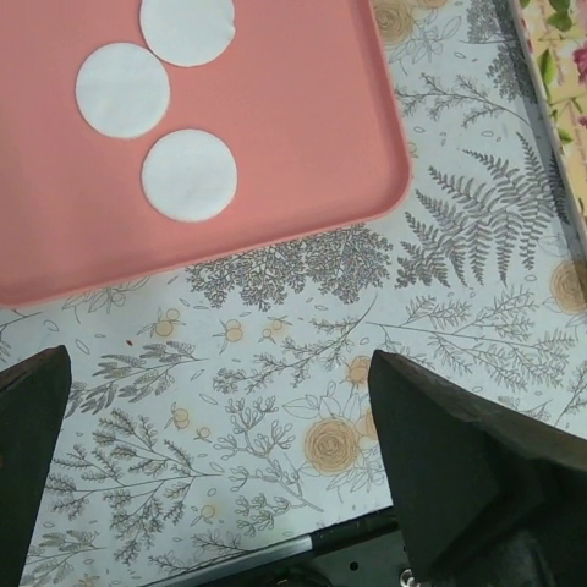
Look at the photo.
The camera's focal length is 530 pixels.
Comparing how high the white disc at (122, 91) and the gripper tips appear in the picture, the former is higher.
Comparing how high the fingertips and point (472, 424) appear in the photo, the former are higher.
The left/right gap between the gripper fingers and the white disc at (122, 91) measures 6.7 cm left.
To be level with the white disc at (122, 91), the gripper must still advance 24.6 cm.
